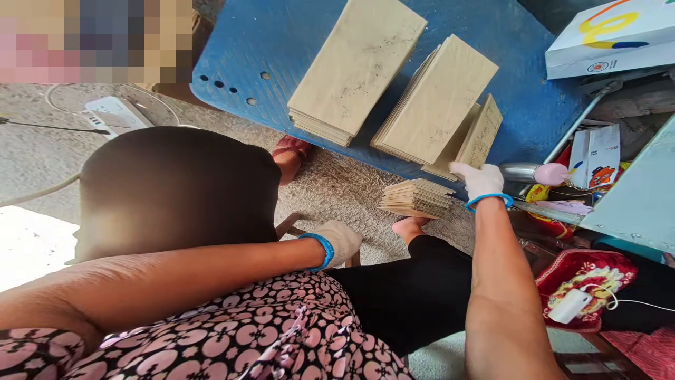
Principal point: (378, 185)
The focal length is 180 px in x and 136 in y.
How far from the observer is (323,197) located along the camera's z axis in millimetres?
623

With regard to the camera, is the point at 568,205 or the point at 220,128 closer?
the point at 220,128

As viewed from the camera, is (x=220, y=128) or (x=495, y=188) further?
(x=220, y=128)

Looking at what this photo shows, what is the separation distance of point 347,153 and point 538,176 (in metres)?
0.447

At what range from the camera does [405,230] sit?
1.946ft

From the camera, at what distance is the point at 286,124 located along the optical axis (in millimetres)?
373

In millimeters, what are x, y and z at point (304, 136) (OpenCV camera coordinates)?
(-164, -144, 391)

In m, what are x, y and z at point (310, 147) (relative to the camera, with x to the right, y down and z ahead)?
(-0.212, -0.157, 0.547)

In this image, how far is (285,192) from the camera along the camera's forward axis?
59.5cm

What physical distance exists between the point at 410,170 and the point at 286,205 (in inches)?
17.62

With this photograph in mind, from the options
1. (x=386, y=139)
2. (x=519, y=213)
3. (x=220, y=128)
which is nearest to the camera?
(x=386, y=139)

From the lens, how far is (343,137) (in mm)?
322

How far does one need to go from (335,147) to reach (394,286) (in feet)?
1.341

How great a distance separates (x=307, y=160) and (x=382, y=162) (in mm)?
274

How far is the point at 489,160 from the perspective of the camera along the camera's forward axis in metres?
0.486

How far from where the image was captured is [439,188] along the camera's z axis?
44.2 centimetres

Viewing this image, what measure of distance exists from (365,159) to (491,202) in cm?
28.4

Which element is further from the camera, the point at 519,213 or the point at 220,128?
the point at 519,213

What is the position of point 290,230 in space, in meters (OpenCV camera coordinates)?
(-0.261, 0.170, 0.521)

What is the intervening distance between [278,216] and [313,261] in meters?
0.465

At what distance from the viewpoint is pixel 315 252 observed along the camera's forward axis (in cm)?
23.3

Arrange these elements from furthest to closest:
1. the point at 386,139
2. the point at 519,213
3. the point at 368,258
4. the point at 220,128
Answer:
the point at 519,213, the point at 368,258, the point at 220,128, the point at 386,139

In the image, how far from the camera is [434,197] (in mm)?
447
